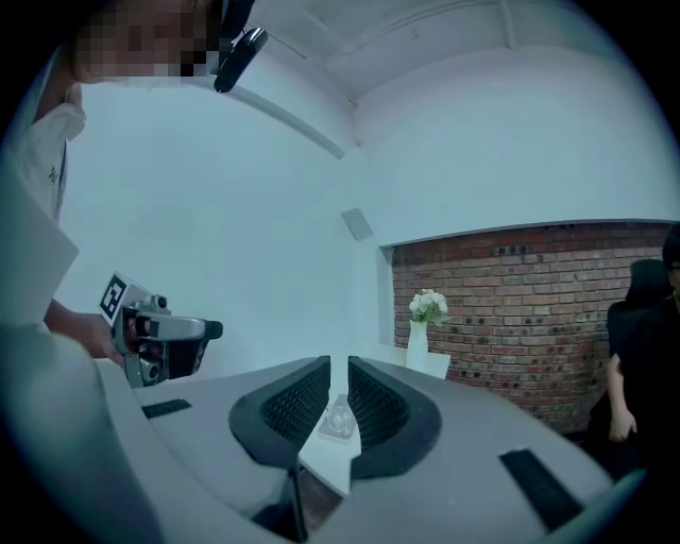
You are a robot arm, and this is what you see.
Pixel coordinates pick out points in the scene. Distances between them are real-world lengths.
point (278, 268) / point (273, 207) distance: 28.6 cm
further back: point (250, 298) or point (278, 268): Point (278, 268)
Euclidean distance point (361, 164) to point (250, 298): 111.9 cm
line length point (226, 222) to point (412, 290): 112.0 cm
point (345, 253) depth: 104.7 cm
distance camera to point (226, 222): 53.2 cm
point (361, 164) z-depth: 103.1 cm
